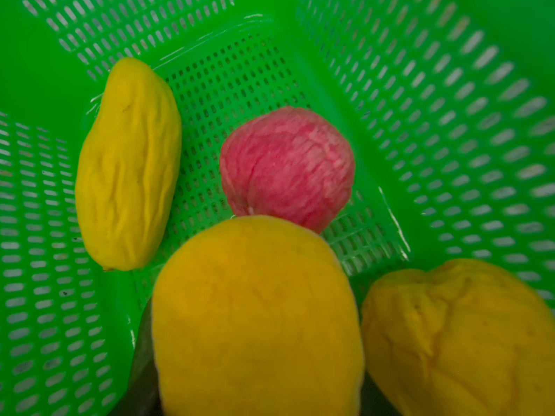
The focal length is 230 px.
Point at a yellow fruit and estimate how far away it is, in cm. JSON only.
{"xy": [130, 155], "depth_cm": 13.2}
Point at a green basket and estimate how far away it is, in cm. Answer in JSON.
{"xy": [436, 76], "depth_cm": 10.6}
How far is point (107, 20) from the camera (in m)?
0.173
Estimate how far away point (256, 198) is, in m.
0.104
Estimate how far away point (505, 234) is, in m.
0.102
